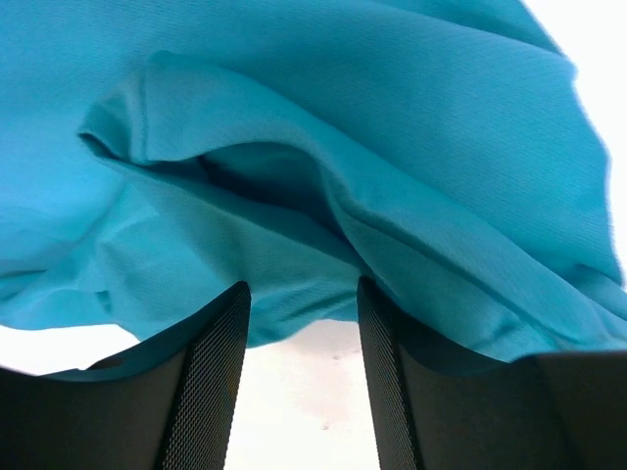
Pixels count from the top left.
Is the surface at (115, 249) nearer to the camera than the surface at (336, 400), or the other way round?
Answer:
surface at (115, 249)
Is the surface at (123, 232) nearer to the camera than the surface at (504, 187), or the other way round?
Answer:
surface at (504, 187)
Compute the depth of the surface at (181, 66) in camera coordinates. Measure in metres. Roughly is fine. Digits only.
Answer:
0.13
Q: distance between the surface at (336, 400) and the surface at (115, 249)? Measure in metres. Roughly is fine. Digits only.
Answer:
0.14
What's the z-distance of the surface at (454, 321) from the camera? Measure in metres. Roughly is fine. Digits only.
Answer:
0.13
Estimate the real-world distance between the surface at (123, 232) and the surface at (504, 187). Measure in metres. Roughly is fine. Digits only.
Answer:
0.16
